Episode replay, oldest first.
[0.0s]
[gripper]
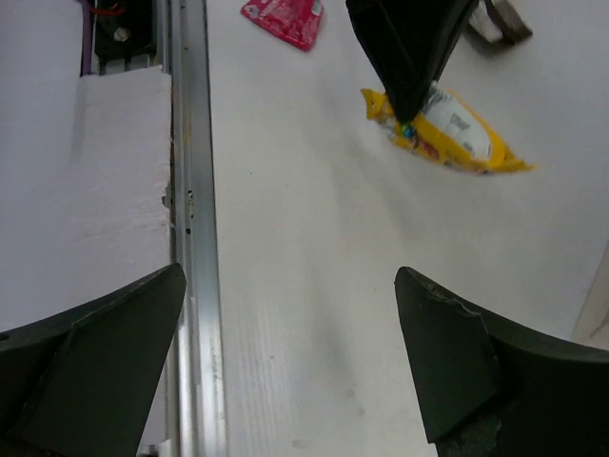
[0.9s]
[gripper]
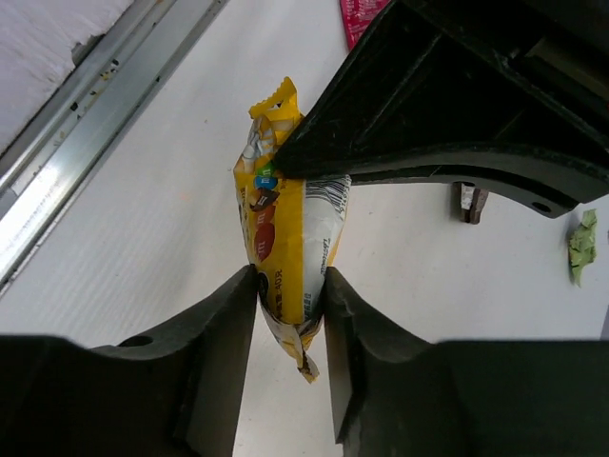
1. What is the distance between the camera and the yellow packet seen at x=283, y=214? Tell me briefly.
That's 14.2 centimetres.
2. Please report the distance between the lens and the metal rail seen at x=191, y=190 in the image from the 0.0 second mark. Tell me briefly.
36.6 centimetres from the camera.
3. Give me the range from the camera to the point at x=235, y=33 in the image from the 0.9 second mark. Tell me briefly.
The point at x=235, y=33 in the image from the 0.9 second mark sits about 28.2 centimetres away.
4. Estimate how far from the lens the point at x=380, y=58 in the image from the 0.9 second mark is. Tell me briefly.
About 14.2 centimetres.
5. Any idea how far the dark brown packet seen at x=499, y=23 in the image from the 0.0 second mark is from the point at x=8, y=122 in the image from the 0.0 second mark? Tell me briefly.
About 54.2 centimetres apart.
